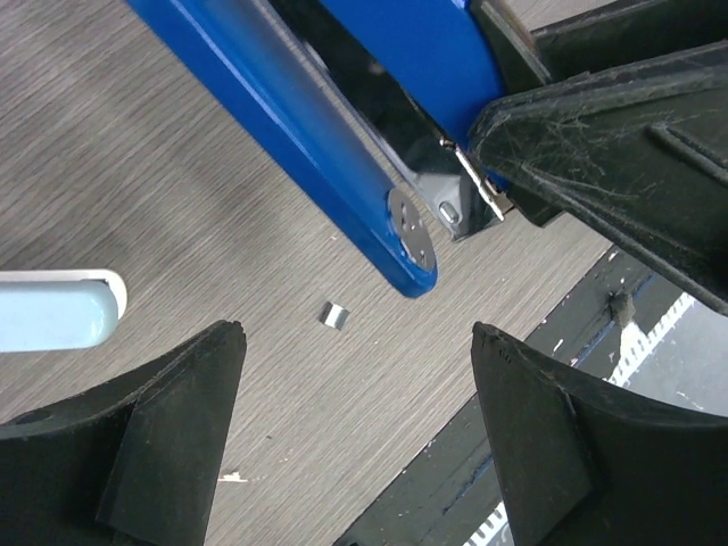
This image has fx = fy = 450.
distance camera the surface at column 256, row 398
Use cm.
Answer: approximately 28.3 centimetres
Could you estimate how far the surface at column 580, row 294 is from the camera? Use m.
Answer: approximately 0.383 metres
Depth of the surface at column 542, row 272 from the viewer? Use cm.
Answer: approximately 36.0 centimetres
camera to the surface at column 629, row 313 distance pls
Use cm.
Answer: approximately 39.7 centimetres
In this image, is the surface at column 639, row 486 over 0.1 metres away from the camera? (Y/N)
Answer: N
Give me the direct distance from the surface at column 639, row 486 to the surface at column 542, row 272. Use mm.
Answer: approximately 319 millimetres
